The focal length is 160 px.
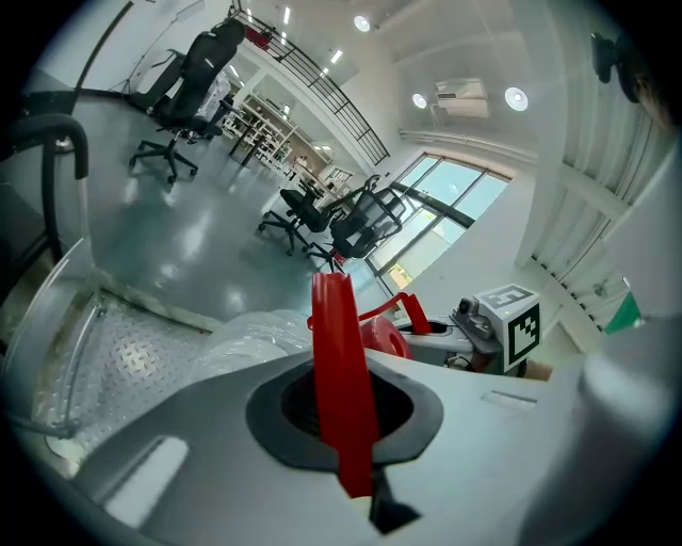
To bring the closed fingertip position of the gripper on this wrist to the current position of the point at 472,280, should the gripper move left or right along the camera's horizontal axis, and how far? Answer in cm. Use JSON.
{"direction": "right", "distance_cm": 245.1}

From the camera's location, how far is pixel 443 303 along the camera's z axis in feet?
8.843

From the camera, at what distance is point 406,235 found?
426.1 centimetres

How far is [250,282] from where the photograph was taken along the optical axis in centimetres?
92.1

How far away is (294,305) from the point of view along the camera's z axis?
108.9 cm

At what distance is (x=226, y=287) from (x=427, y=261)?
12.886 feet

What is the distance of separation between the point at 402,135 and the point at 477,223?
17.045ft

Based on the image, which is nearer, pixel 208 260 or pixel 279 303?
pixel 208 260

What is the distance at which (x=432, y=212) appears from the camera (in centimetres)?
394.1

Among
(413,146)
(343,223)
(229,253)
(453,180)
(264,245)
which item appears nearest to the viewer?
(229,253)

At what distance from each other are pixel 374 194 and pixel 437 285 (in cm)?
245.6

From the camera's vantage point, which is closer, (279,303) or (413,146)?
(279,303)

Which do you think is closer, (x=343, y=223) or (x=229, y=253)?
(x=229, y=253)

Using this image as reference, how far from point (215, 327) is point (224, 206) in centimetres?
113.6

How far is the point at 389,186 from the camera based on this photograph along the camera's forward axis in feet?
17.798

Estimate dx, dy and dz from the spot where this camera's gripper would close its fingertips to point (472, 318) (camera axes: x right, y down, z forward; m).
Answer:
(0.164, 0.009, 0.058)

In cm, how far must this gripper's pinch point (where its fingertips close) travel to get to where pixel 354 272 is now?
288.7

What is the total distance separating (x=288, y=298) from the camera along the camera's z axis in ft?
3.580

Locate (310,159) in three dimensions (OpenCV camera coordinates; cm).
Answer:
(-114.1, -437.6, 557.6)

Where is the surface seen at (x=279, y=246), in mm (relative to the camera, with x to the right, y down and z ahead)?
(-585, -226, 1509)

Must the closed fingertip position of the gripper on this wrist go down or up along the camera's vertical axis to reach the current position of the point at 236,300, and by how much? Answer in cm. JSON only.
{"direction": "down", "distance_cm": 10.6}

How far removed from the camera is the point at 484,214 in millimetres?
2635

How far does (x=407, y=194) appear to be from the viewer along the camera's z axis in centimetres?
470.8

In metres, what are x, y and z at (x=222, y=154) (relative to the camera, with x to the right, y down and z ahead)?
(-2.077, -2.055, 2.094)

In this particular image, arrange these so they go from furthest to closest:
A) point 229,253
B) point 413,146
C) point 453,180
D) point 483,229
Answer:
1. point 413,146
2. point 453,180
3. point 483,229
4. point 229,253

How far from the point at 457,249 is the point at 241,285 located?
365.4 centimetres

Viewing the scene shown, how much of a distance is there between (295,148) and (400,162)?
393.3cm
